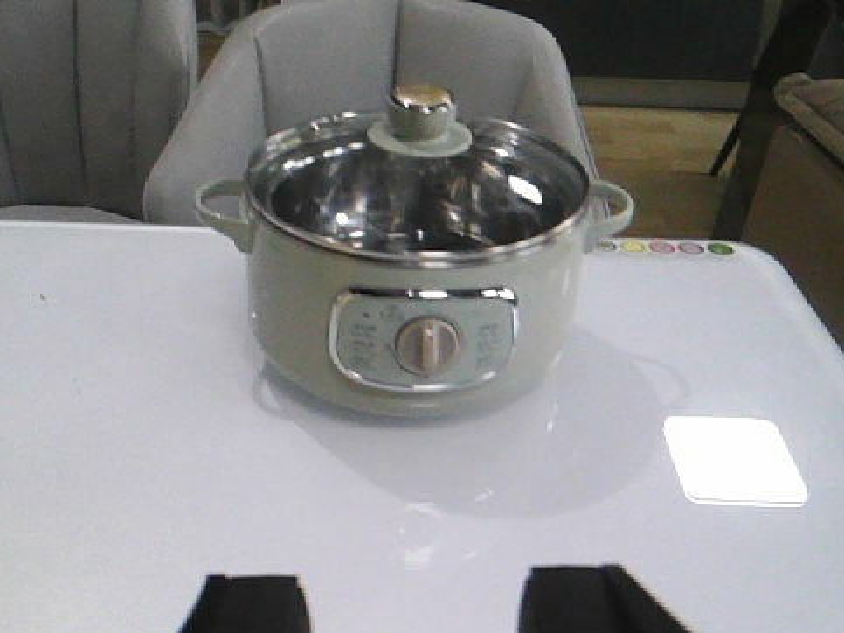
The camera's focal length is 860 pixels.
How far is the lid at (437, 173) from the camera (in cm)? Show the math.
Real size ≈ 23.7 cm
Edge pixels: (247, 173), (586, 173)
Size in pixels = 586 - 247 = 339 px
Distance = focal length · real size / size in pixels = 860 · 23.7 / 339 = 60.1 cm
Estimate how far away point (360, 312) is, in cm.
53.1
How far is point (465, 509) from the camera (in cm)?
54.7
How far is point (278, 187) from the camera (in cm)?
57.5
